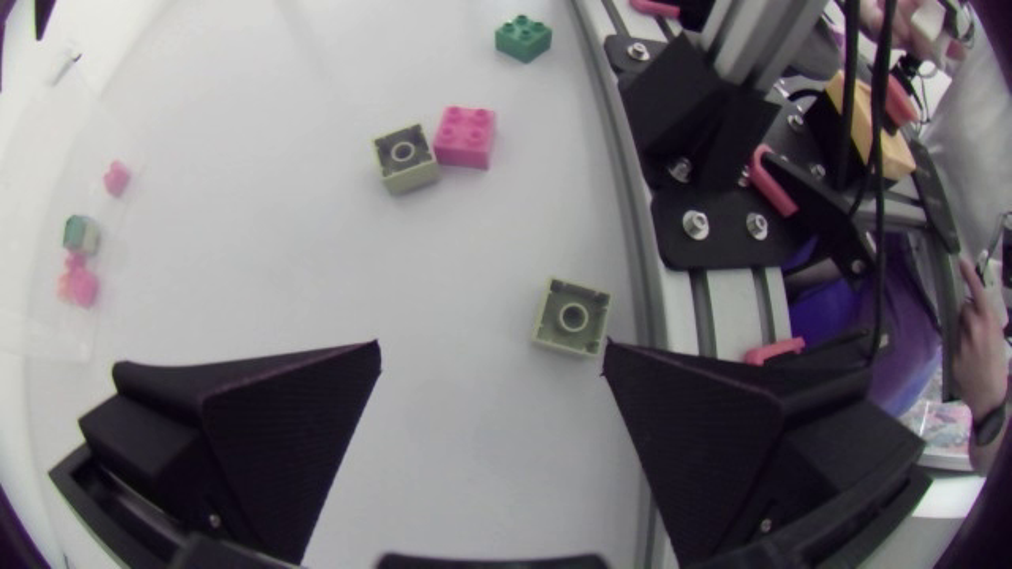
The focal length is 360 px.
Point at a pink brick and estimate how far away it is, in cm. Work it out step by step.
Position in the image: (465, 133)
Endpoints: (436, 134), (493, 140)
Span in the image = √((493 - 436)² + (140 - 134)²) = 57 px
Physical span ≈ 3.2 cm
Distance = focal length × physical span / span in the image = 360 × 3.2 / 57 = 20.2 cm
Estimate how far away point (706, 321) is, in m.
0.144
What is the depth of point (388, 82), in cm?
23.9
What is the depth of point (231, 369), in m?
0.053
